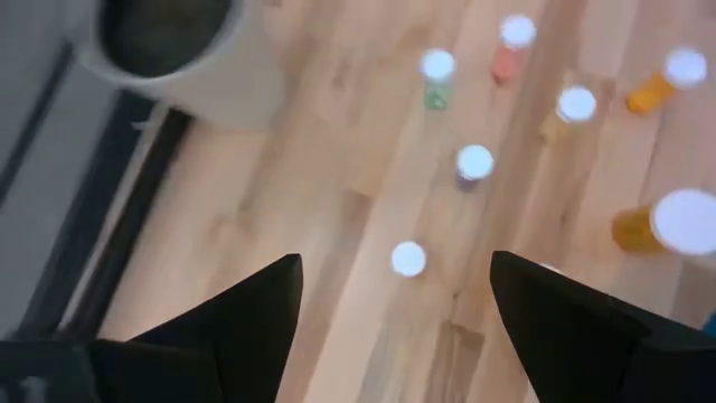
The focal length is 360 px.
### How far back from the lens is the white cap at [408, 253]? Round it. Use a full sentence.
The range from the camera to the white cap at [408, 253] is 27cm.

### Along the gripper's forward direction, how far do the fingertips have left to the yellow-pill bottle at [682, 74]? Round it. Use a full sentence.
Counting only the direction the gripper points, the yellow-pill bottle at [682, 74] is ahead of the jaw tips by 19cm.

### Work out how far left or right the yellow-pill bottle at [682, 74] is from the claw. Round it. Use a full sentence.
Centering the tool tip on the yellow-pill bottle at [682, 74] calls for a sideways translation of 23cm to the right.

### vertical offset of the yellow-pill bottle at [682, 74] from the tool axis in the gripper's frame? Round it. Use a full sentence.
The TCP, moving up or down in the tool frame to center on the yellow-pill bottle at [682, 74], needs to go 6cm up.

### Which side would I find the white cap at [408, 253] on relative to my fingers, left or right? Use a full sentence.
Aligning the TCP with the white cap at [408, 253] requires a shift to the right.

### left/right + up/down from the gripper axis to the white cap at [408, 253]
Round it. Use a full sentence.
To line the gripper up with the white cap at [408, 253] in its own frame, it should move 3cm to the right and 7cm down.

